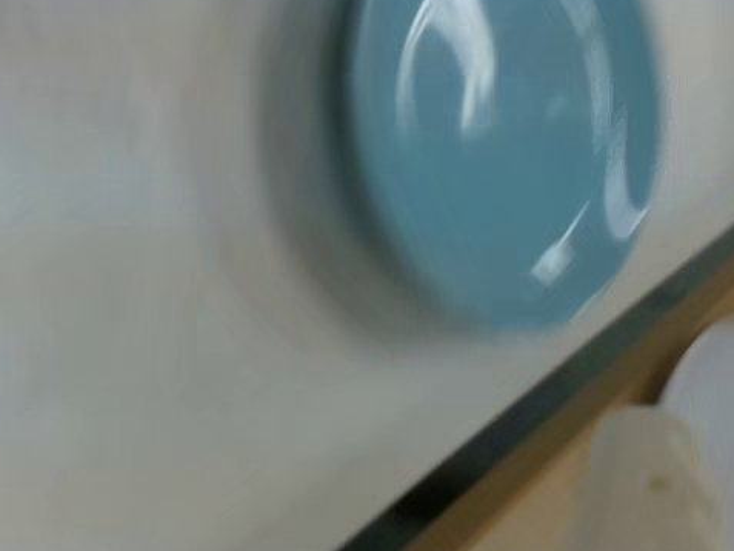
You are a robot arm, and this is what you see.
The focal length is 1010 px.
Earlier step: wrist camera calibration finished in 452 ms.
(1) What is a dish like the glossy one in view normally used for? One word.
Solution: Food
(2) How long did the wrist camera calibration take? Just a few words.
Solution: 452 ms
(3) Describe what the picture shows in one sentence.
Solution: A blurry close-up of a shiny blue round dish on a whitish surface, with a dark edge, a light wood-coloured area and some pale objects at the lower right.
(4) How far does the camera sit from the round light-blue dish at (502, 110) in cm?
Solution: Maybe 34.2 cm.
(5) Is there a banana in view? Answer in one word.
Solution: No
